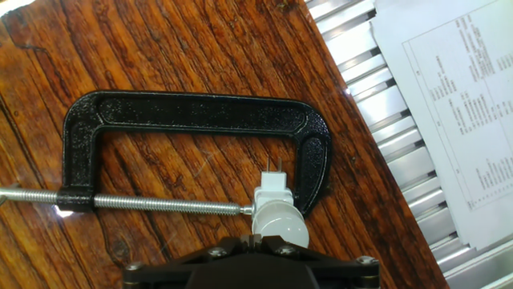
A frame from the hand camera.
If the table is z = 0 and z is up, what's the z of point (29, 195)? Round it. Its height is 1 in.
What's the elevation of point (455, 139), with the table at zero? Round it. It's 0 in up.
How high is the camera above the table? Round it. The camera is at 16 in.
